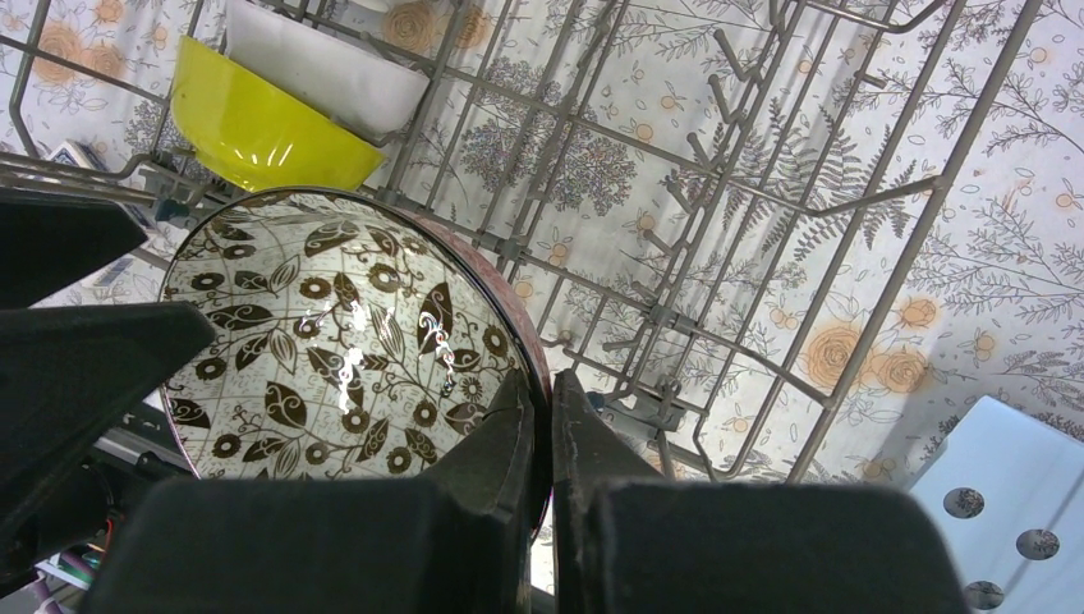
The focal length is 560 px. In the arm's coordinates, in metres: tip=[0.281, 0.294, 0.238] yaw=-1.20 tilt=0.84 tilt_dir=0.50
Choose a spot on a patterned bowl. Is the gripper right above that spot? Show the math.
Patterned bowl: pixel (371, 320)
Where the gripper would land: (595, 324)
Offset right in the image ≈ -0.061 m
Offset up in the image ≈ 0.015 m
Image right, in the arm's axes = (cos(yaw), sin(yaw)) = (cos(-1.20), sin(-1.20)) = (0.362, -0.932)
Image up, in the arm's axes = (-sin(yaw), cos(yaw)) = (0.932, 0.362)
Move = offset right × image right + offset up × image up = -0.061 × (0.362, -0.932) + 0.015 × (0.932, 0.362) = (-0.008, 0.062) m
New position = tip + move = (0.281, 0.294) + (-0.008, 0.062) = (0.273, 0.356) m
Length of the move = √((-0.008)² + 0.062²) = 0.063 m
Lined up (within 0.02 m)? 0.063 ≥ 0.02, so no
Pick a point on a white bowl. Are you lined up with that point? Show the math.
White bowl: pixel (356, 86)
Where the gripper would land: (595, 324)
Offset right in the image ≈ -0.115 m
Offset up in the image ≈ 0.129 m
Image right, in the arm's axes = (cos(yaw), sin(yaw)) = (cos(-1.20), sin(-1.20)) = (0.362, -0.932)
Image up, in the arm's axes = (-sin(yaw), cos(yaw)) = (0.932, 0.362)
Move = offset right × image right + offset up × image up = -0.115 × (0.362, -0.932) + 0.129 × (0.932, 0.362) = (0.079, 0.154) m
New position = tip + move = (0.281, 0.294) + (0.079, 0.154) = (0.360, 0.448) m
Length of the move = √(0.079² + 0.154²) = 0.173 m
Lined up (within 0.02 m)? 0.173 ≥ 0.02, so no
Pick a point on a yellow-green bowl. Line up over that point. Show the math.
Yellow-green bowl: pixel (265, 141)
Where the gripper would land: (595, 324)
Offset right in the image ≈ -0.152 m
Offset up in the image ≈ 0.097 m
Image right, in the arm's axes = (cos(yaw), sin(yaw)) = (cos(-1.20), sin(-1.20)) = (0.362, -0.932)
Image up, in the arm's axes = (-sin(yaw), cos(yaw)) = (0.932, 0.362)
Move = offset right × image right + offset up × image up = -0.152 × (0.362, -0.932) + 0.097 × (0.932, 0.362) = (0.035, 0.177) m
New position = tip + move = (0.281, 0.294) + (0.035, 0.177) = (0.316, 0.471) m
Length of the move = √(0.035² + 0.177²) = 0.180 m
Lined up before moving (within 0.02 m)? 0.180 ≥ 0.02, so no
